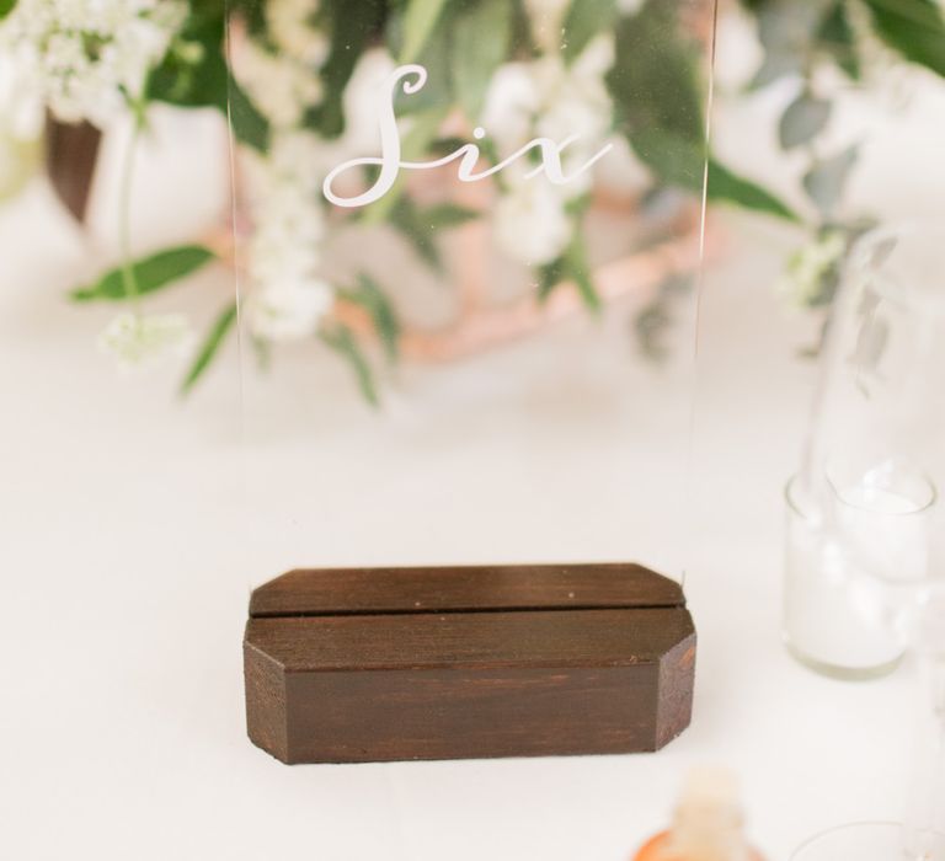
The estimated depth of the green leaf at pixel (693, 172) from the camera is six hundred seventy-eight millimetres.
The span of the wooden sign holder along its longest direction is one hundred thirty-four millimetres.
Seen from the camera, the wooden sign holder lies at a depth of six hundred sixty-three millimetres.
